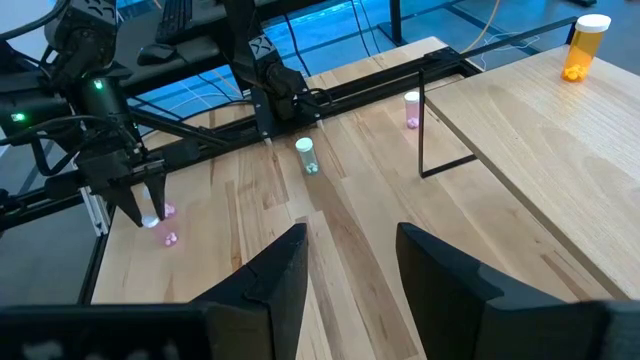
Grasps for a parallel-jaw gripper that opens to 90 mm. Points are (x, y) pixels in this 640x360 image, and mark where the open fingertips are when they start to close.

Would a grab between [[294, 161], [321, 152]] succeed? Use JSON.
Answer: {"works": true}

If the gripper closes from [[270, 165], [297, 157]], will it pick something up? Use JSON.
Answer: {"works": false, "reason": "finger_hits_object"}

